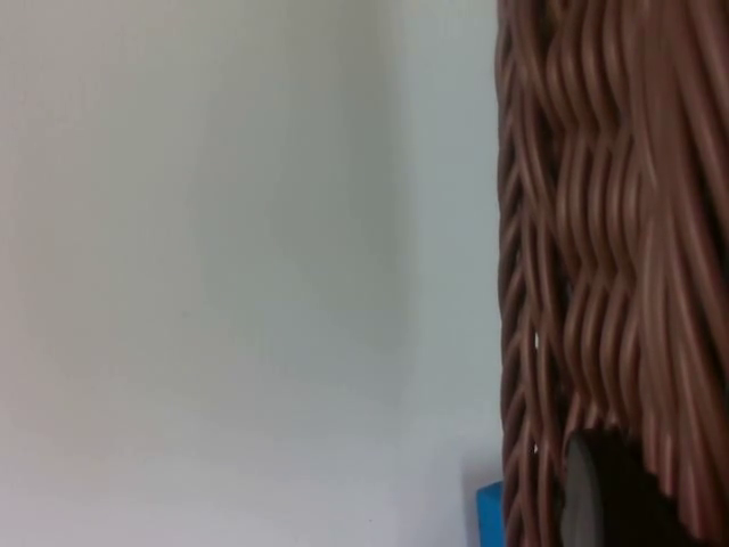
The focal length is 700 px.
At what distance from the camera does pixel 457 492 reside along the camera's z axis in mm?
400

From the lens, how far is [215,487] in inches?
12.74

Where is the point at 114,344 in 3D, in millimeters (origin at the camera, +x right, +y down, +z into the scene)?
(-107, 25, 297)

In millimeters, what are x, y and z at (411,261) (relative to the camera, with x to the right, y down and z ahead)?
(23, -13, 377)

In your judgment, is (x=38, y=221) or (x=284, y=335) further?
(x=284, y=335)

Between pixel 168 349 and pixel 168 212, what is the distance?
6.0 cm

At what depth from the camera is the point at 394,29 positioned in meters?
0.365

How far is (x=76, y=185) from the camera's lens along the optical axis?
28.7cm

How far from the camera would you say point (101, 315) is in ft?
0.965

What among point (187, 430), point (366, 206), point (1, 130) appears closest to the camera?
point (1, 130)

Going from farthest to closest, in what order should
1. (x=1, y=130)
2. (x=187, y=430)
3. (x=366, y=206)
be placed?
(x=366, y=206)
(x=187, y=430)
(x=1, y=130)

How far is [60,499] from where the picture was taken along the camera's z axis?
0.289 meters

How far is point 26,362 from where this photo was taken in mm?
280

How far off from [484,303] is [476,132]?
98mm

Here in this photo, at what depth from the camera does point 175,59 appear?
0.306 metres

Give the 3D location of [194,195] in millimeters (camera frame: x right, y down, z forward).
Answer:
(-78, -40, 312)

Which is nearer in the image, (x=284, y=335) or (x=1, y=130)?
(x=1, y=130)

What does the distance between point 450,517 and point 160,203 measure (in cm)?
23.5

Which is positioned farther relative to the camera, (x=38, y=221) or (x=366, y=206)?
(x=366, y=206)

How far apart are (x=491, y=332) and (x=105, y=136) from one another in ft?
0.764

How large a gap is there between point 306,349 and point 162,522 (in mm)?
101

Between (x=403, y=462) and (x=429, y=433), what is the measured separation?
0.072ft

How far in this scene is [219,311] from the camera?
32.1 centimetres
